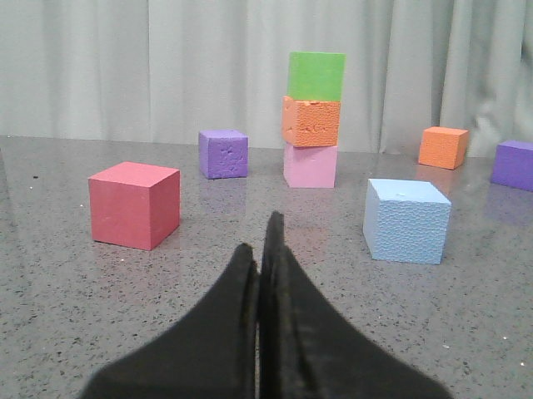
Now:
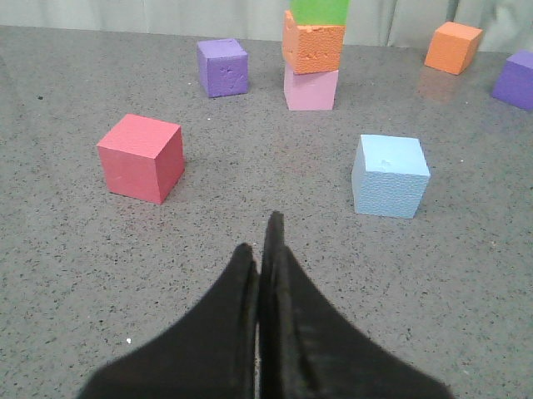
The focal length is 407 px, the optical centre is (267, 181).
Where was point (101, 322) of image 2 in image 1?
[59, 353]
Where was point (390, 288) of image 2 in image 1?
[430, 323]
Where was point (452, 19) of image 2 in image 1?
[438, 125]
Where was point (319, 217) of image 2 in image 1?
[332, 262]
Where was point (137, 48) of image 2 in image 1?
[140, 150]
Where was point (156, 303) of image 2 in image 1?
[134, 336]
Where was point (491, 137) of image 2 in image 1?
[502, 207]
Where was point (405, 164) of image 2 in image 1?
[421, 195]
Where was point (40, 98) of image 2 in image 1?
[35, 177]
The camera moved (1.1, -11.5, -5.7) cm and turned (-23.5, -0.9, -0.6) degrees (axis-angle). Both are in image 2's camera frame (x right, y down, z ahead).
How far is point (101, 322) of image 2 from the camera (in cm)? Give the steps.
Match in image 1: (59, 353)
Lens distortion: small
Without the rotation = (59, 353) rotated by (23.5, 0.9, 0.6) degrees = (82, 174)
Disparity in y = 174 − 322 = -148 px
Pixels from centre = 174 − 181 = -7 px
Depth = (focal length × move down − pixels from centre × move ahead) ÷ disparity = (407 × (-11.5) − (-7) × (-5.7)) ÷ (-148) = (-4680.5 − 39.9) ÷ (-148) = -4720.4 ÷ (-148) = 31.9 cm
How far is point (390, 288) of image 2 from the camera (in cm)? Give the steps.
Match in image 1: (430, 323)
Lens distortion: small
Without the rotation = (430, 323) rotated by (23.5, 0.9, 0.6) degrees = (428, 153)
Disparity in y = 153 − 288 = -135 px
Pixels from centre = 153 − 181 = -28 px
Depth = (focal length × move down − pixels from centre × move ahead) ÷ disparity = (407 × (-11.5) − (-28) × (-5.7)) ÷ (-135) = (-4680.5 − 159.6) ÷ (-135) = -4840.1 ÷ (-135) = 35.9 cm
